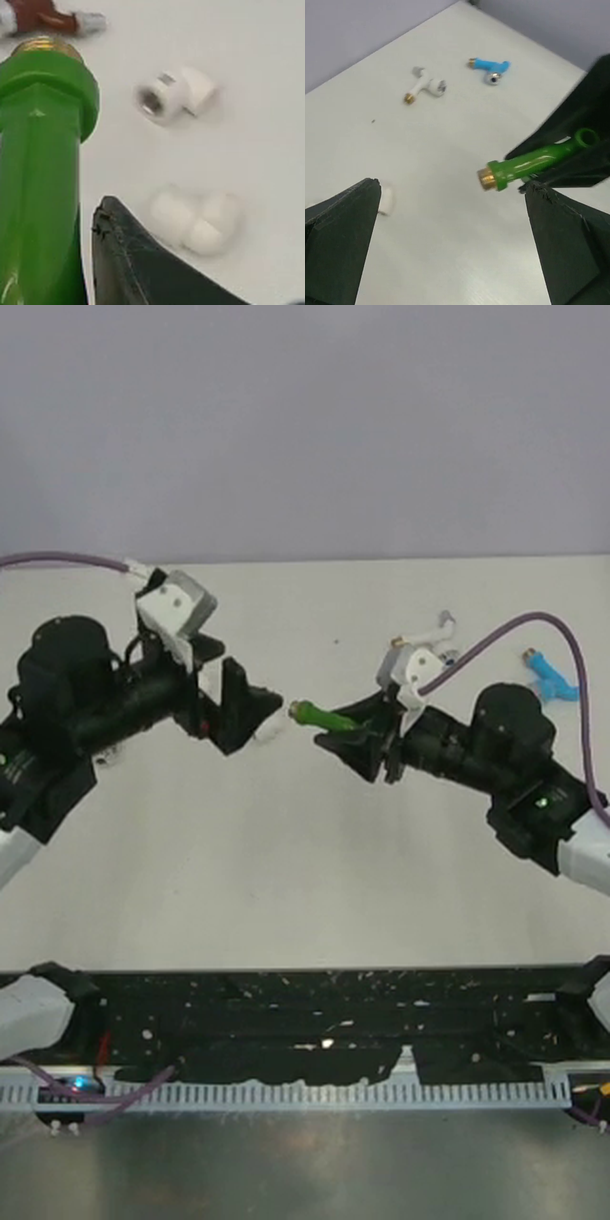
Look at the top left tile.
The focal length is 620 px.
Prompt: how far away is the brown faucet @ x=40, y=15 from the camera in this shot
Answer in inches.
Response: Estimated at 20.8 inches.

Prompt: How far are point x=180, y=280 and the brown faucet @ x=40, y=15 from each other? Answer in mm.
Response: Straight line: 469 millimeters.

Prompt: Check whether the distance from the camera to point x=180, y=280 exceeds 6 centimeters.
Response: Yep.

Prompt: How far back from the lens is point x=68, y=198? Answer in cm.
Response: Somewhere near 12.2 centimeters.

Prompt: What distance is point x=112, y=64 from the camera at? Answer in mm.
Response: Its depth is about 544 millimeters.

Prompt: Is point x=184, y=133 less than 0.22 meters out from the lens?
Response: Nope.

